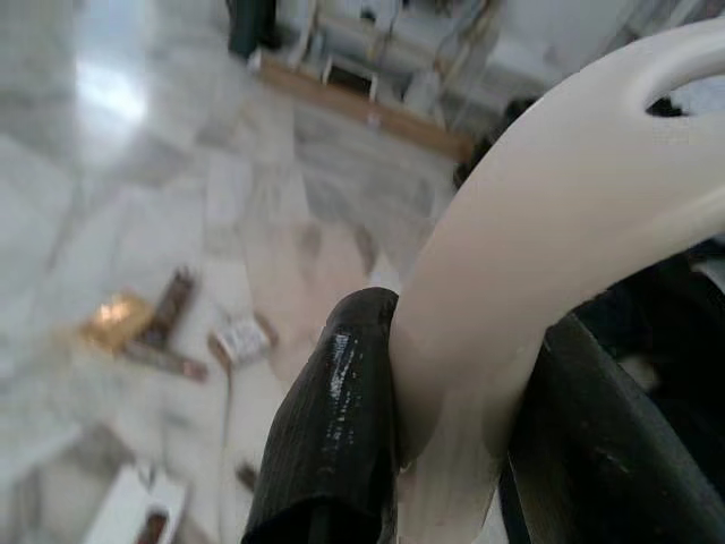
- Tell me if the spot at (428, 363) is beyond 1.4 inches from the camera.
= yes
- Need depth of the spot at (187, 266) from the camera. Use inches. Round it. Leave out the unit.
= 43
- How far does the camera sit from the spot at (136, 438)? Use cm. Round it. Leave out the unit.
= 81
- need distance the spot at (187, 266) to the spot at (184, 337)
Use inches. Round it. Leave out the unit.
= 8
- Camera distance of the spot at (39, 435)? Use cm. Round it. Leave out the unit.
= 78
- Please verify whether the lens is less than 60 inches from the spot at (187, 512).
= yes
